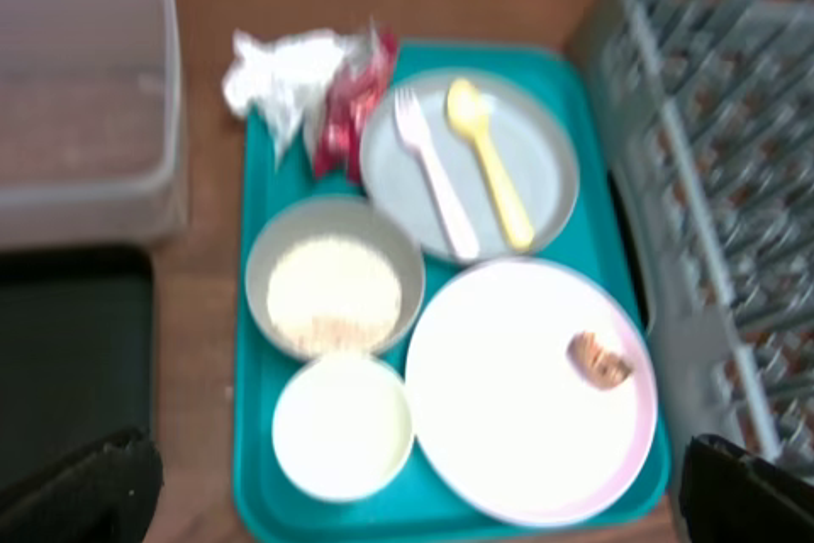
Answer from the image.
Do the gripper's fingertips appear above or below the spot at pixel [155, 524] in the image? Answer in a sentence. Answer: The gripper's fingertips appear above the spot at pixel [155, 524] in the image.
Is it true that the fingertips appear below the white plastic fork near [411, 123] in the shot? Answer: Yes.
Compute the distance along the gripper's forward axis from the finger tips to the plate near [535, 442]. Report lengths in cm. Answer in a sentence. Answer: Along where the gripper points, the separation between its tips and the plate near [535, 442] is 22.5 cm.
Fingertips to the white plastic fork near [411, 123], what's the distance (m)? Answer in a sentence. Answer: The gap between the jaw tips and the white plastic fork near [411, 123] is about 0.413 m.
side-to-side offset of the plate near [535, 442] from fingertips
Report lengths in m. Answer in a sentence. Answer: To be in line with the plate near [535, 442], the fingertips should slide 0.081 m right.
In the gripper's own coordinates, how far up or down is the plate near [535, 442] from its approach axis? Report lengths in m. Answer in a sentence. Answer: The gripper's vertical error to the plate near [535, 442], expressed in its own frame, is 0.218 m down.
